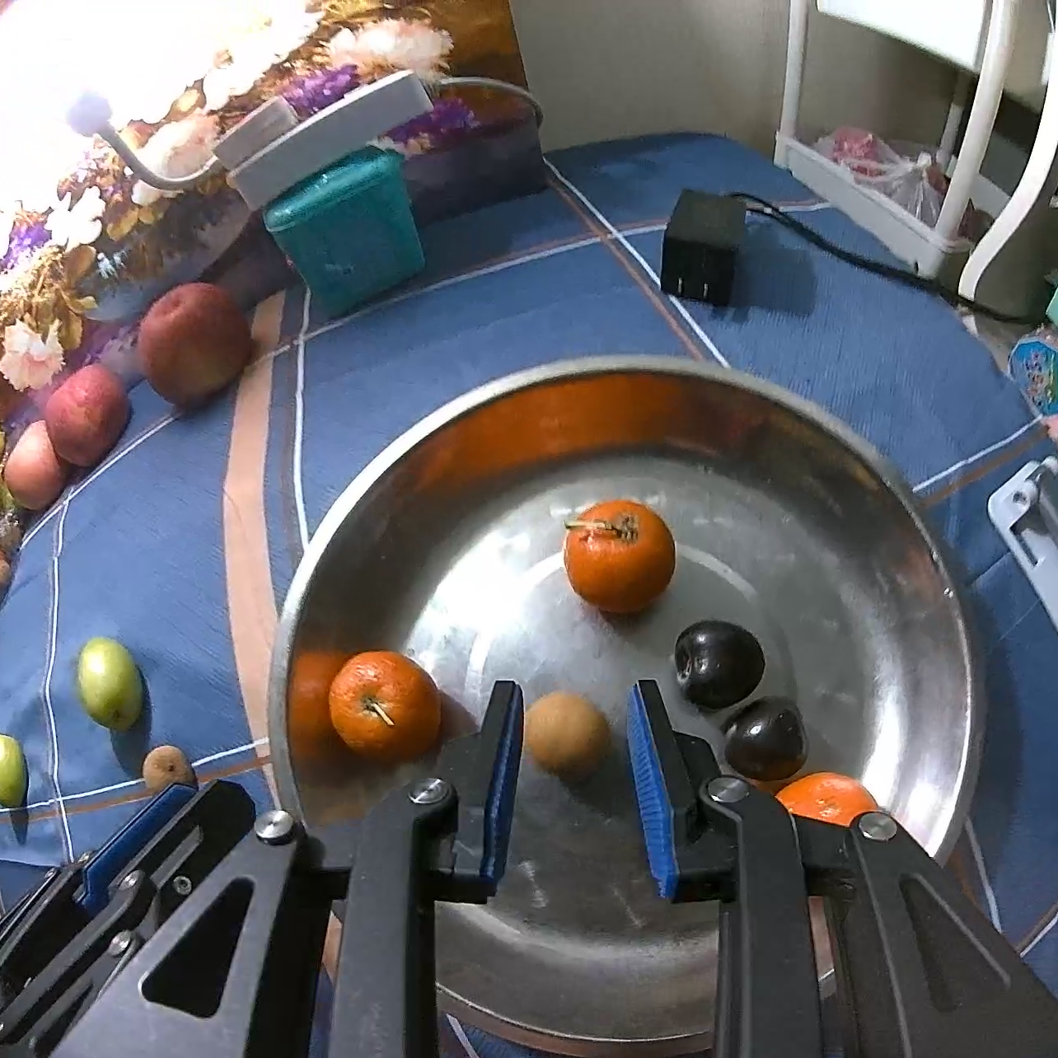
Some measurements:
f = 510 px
Rotate the picture 90 degrees anticlockwise: which edge, bottom or top, is the black adapter located at (x=707, y=225) now closer to?
A: top B: bottom
A: top

For someone facing the lens head-on, which arm, left or right, would have to reach across their body to touch the steel bowl located at (x=803, y=540)?
A: left B: right
B: right

